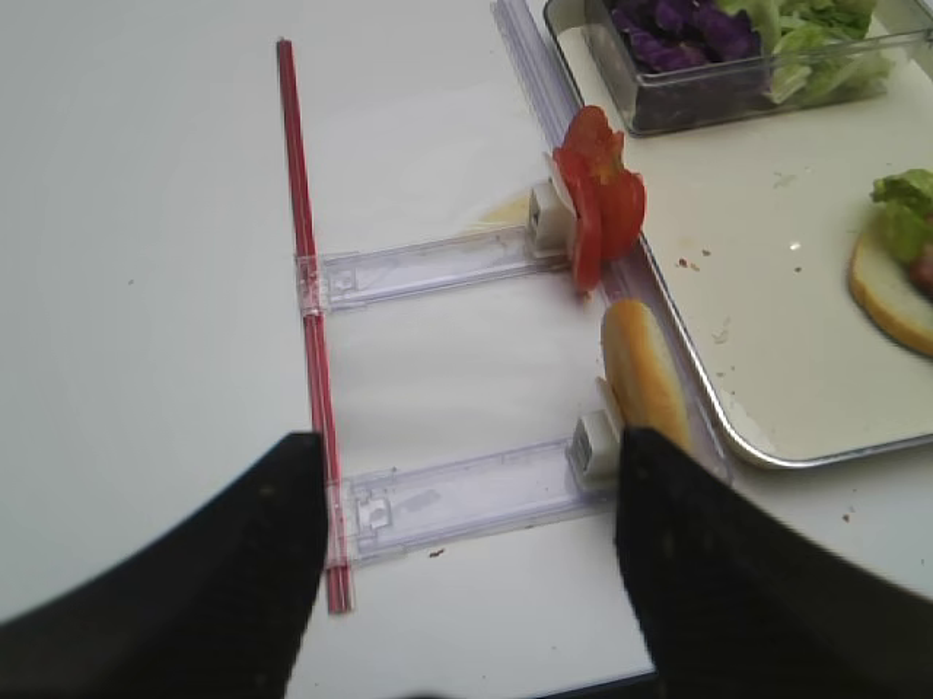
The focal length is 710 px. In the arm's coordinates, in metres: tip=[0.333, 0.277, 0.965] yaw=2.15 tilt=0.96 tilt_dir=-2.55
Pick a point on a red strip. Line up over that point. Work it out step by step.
Red strip: pixel (315, 345)
Where the gripper would land: (474, 664)
Offset right in the picture ≈ -0.084 m
Offset up in the picture ≈ 0.155 m
Picture right, in the arm's axes = (cos(yaw), sin(yaw)) = (cos(2.15), sin(2.15)) = (-0.547, 0.837)
Picture up, in the arm's axes = (-sin(yaw), cos(yaw)) = (-0.837, -0.547)
Move = offset right × picture right + offset up × picture up = -0.084 × (-0.547, 0.837) + 0.155 × (-0.837, -0.547) = (-0.084, -0.155) m
New position = tip + move = (0.333, 0.277) + (-0.084, -0.155) = (0.249, 0.122) m
Length of the move = √((-0.084)² + (-0.155)²) = 0.176 m
Lined up already (within 0.02 m)? 0.176 ≥ 0.02, so no
